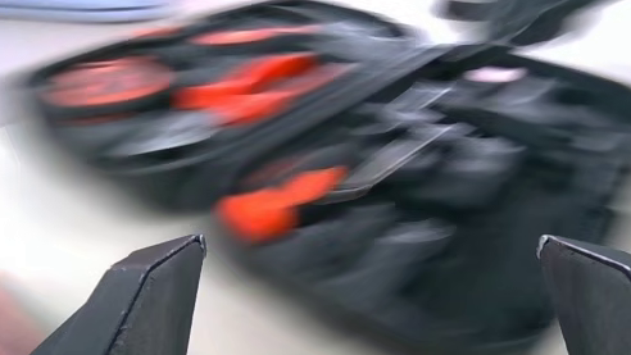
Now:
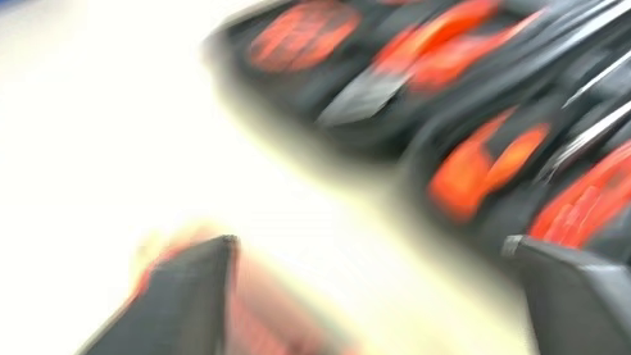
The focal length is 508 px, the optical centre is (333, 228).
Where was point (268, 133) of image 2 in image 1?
[70, 180]
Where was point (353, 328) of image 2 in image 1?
out of view
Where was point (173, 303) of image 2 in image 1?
on the gripper
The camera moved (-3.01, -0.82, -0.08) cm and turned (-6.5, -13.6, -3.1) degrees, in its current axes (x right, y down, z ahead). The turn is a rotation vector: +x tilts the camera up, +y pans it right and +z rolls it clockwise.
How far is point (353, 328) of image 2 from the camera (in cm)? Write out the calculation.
Same point in image 1: out of view, so can't triangulate
Estimated depth ≈ 17.1 cm
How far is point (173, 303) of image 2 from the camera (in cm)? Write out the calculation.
Same point in image 1: it moves with the camera, so can't triangulate
Estimated depth ≈ 7.4 cm
